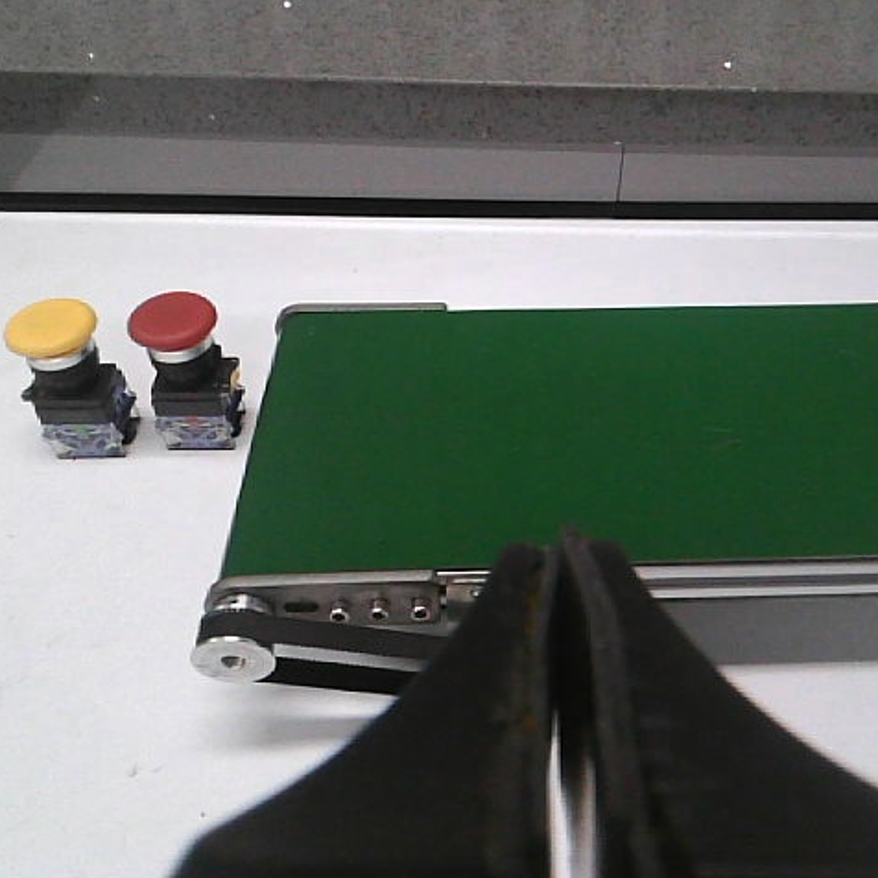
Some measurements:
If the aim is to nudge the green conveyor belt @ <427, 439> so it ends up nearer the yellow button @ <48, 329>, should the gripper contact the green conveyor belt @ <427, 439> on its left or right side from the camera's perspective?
Right.
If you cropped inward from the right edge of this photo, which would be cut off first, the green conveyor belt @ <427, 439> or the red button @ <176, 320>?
The green conveyor belt.
